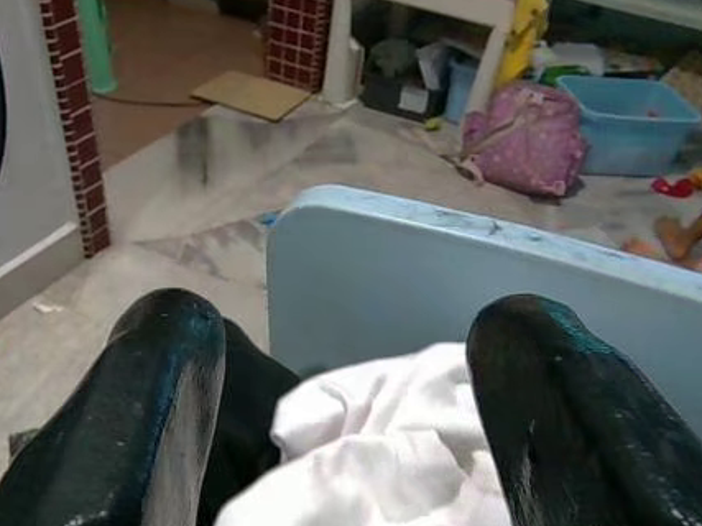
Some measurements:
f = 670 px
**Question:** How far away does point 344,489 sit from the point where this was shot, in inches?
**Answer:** 10.2 inches

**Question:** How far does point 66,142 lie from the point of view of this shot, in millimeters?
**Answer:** 1175 millimeters

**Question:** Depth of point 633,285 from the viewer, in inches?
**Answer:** 13.8 inches

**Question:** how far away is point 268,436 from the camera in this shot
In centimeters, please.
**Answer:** 28.9 centimeters

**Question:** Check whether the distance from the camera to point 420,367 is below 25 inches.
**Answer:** yes

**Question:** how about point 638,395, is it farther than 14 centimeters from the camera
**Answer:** no

